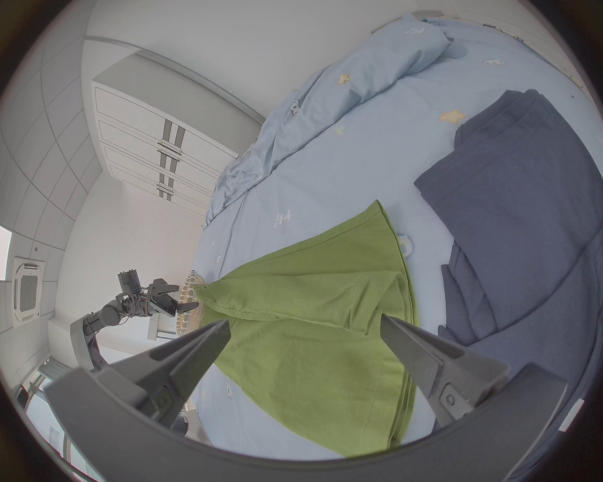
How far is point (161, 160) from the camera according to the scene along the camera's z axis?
116.6cm

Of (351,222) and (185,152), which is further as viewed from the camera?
(185,152)

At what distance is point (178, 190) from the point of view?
1650 millimetres

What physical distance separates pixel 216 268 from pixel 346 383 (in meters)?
0.571

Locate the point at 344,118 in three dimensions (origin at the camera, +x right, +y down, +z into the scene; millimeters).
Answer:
(100, -282, 312)

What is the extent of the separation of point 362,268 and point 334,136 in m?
0.299

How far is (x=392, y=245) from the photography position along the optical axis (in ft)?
0.478

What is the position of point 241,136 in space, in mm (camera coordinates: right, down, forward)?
(-497, -876, 1168)

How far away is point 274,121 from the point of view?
0.517 m

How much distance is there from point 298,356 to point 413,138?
314 millimetres

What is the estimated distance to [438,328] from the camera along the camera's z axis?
0.098m

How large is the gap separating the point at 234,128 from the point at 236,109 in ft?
0.867

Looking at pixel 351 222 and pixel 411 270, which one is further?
pixel 351 222

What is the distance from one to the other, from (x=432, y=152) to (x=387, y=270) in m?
0.152

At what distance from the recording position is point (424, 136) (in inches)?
6.17

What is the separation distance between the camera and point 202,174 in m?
1.369

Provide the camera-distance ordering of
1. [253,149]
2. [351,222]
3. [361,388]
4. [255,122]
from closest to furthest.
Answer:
[361,388] < [351,222] < [253,149] < [255,122]

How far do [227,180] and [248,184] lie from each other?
0.869 ft

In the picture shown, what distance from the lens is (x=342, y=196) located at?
23.2 cm

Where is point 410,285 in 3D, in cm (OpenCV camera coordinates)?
(9.6, 3.8, 12.3)

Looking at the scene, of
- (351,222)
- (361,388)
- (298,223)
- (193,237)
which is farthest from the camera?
(193,237)

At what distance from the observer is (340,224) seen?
0.200 metres

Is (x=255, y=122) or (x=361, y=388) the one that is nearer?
(x=361, y=388)
